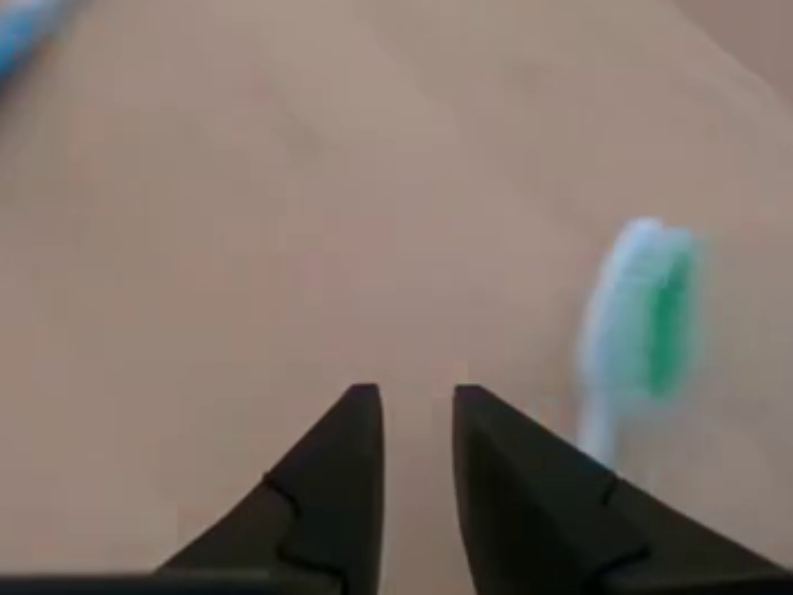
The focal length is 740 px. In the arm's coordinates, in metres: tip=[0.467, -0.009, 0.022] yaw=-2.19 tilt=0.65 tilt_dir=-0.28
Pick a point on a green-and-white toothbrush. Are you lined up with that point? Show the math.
Green-and-white toothbrush: pixel (630, 332)
Going straight down, the gripper lands at: (453, 429)
Gap right in the picture ≈ 0.033 m
Gap up in the picture ≈ 0.017 m
Picture right, in the arm's axes = (cos(yaw), sin(yaw)) = (cos(-2.19), sin(-2.19)) = (-0.580, -0.814)
Picture up, in the arm's axes = (-sin(yaw), cos(yaw)) = (0.814, -0.580)
Move = gap right × picture right + gap up × picture up = 0.033 × (-0.580, -0.814) + 0.017 × (0.814, -0.580) = (-0.005, -0.037) m
Target = tip + move = (0.467, -0.009) + (-0.005, -0.037) = (0.462, -0.046) m
Length of the move = √((-0.005)² + (-0.037)²) = 0.037 m
Lined up (within 0.02 m)? 0.037 ≥ 0.02, so no
